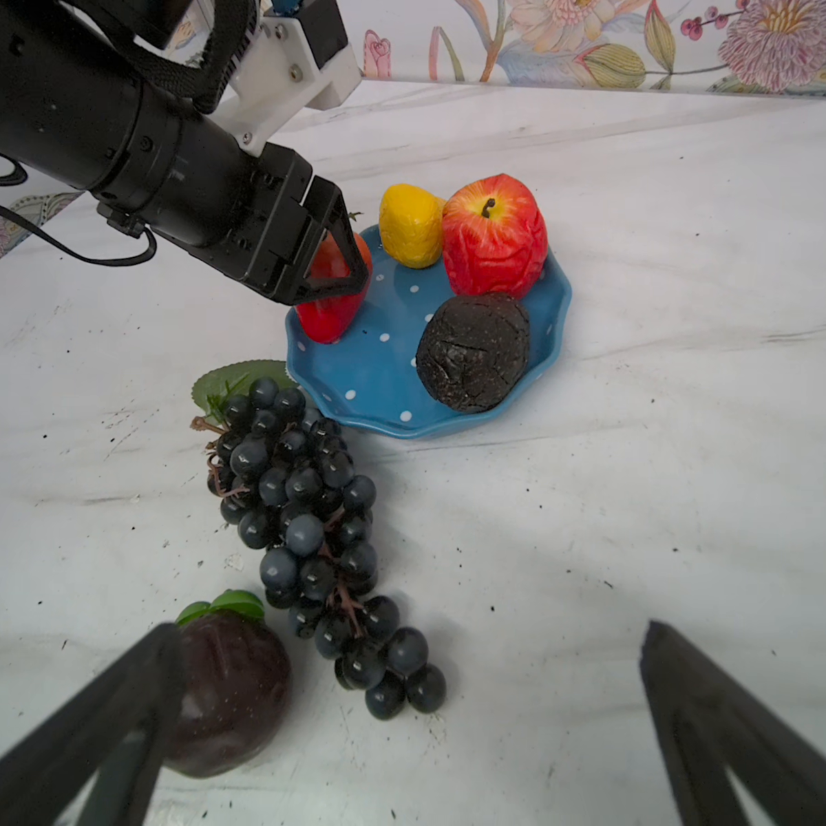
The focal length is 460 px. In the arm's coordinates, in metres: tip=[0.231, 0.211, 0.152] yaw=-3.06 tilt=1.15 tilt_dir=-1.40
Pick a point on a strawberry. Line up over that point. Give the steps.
Strawberry: at (326, 317)
Spot straight below the gripper: (480, 730)
Error right in the picture ~ -0.081 m
Error up in the picture ~ 0.215 m
Picture right, in the arm's axes = (cos(yaw), sin(yaw)) = (cos(-3.06), sin(-3.06)) = (-0.997, -0.082)
Picture up, in the arm's axes = (-sin(yaw), cos(yaw)) = (0.082, -0.997)
Move = error right * picture right + error up * picture up = -0.081 * (-0.997, -0.082) + 0.215 * (0.082, -0.997) = (0.098, -0.208) m
Target = tip + move = (0.231, 0.211) + (0.098, -0.208) = (0.329, 0.003) m
Length of the move = sqrt(0.098**2 + (-0.208)**2) = 0.230 m
Lined up already (within 0.02 m)? 0.230 >= 0.02, so no
